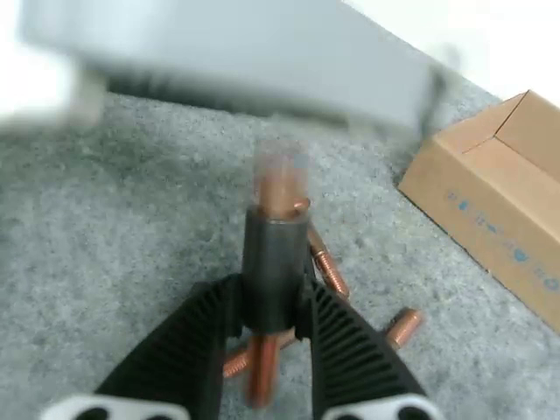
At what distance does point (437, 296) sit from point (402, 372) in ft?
0.55

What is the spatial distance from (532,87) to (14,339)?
0.47m

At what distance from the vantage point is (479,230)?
25.0 centimetres

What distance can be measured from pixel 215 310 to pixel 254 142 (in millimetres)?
210

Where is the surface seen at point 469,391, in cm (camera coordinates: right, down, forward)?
(9.1, 9.2, 20.2)

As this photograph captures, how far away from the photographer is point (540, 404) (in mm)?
204

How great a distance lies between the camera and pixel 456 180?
0.25 m

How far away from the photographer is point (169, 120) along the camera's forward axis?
0.977 feet

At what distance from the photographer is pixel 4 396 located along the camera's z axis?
161 mm

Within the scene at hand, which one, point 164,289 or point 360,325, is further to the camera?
point 164,289

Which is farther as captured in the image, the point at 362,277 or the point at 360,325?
the point at 362,277

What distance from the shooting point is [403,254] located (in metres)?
0.26

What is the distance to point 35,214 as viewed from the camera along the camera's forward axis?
0.22 metres

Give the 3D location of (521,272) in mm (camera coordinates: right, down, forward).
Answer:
(140, 37, 239)

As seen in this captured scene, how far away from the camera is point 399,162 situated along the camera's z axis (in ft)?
1.04

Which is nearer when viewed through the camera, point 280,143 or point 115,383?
point 115,383

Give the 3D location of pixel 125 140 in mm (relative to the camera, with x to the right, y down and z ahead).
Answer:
(-114, -49, 274)

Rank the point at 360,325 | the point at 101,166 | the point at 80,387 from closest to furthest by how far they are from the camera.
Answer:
the point at 360,325, the point at 80,387, the point at 101,166

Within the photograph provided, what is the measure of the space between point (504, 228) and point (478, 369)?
83 mm

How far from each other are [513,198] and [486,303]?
0.214 ft

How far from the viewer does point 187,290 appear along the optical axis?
20.9cm

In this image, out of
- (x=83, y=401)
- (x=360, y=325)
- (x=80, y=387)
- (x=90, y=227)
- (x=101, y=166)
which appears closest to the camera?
(x=83, y=401)

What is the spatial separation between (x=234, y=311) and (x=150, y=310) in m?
0.10
